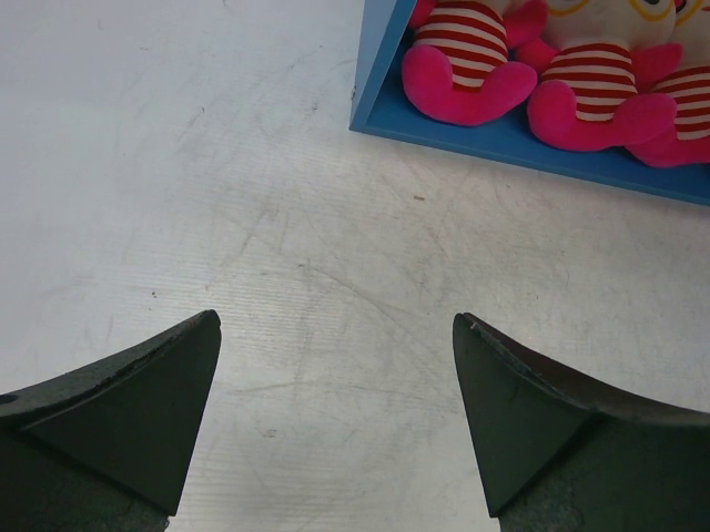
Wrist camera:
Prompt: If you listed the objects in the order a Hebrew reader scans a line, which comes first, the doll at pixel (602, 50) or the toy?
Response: the doll

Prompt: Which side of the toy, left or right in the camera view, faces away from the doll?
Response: left

